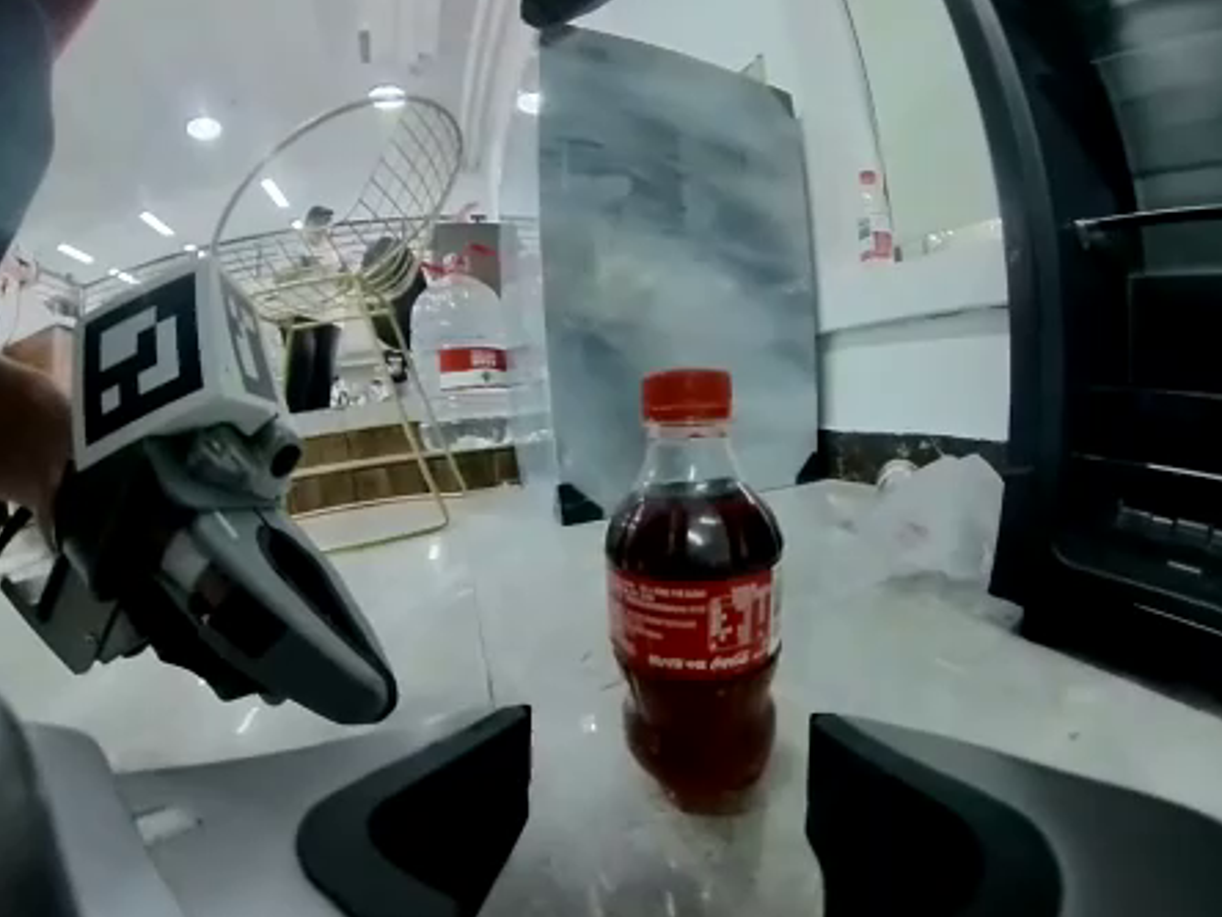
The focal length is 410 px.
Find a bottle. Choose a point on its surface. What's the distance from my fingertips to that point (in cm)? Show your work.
Where the fingertips would meet: pixel (639, 696), depth ≈ 10.7 cm
Bottle: pixel (692, 543), depth ≈ 11.9 cm
Forward = object depth - fingertip depth = 11.9 - 10.7 = 1.2 cm
Right of the fingertips ≈ 1.5 cm
Down from the fingertips ≈ -4.1 cm
Distance = √(forward² + right² + down²) = √(1.2² + 1.5² + (-4.1)²) = 4.5 cm
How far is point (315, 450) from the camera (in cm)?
112.0
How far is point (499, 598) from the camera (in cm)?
36.0
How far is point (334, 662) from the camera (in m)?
0.121
